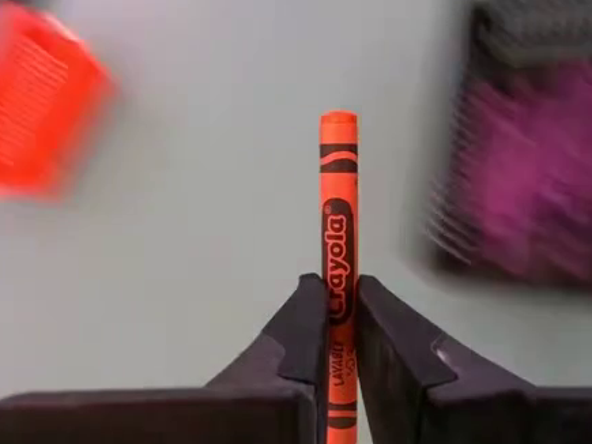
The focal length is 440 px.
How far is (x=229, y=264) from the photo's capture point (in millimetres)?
286

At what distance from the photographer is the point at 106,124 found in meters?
0.357

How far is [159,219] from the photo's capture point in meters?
0.315

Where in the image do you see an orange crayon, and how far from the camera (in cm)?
[336,179], 9.8 cm

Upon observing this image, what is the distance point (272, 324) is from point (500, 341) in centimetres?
18.0

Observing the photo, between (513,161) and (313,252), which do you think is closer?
(513,161)

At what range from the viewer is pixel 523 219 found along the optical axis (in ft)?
0.721

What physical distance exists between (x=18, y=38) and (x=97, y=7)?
7.4 cm

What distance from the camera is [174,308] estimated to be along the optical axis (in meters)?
0.293

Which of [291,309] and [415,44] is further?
[415,44]

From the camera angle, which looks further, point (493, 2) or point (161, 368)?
point (161, 368)

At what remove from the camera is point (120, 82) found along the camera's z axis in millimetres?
362

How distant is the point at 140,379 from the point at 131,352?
0.020 metres

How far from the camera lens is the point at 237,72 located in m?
0.319

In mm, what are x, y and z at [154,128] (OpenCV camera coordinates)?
(-108, -71, 337)

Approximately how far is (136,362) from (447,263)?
0.688 ft

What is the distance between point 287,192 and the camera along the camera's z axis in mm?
282

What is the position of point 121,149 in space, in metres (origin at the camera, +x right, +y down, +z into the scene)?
(-0.136, -0.057, 0.344)
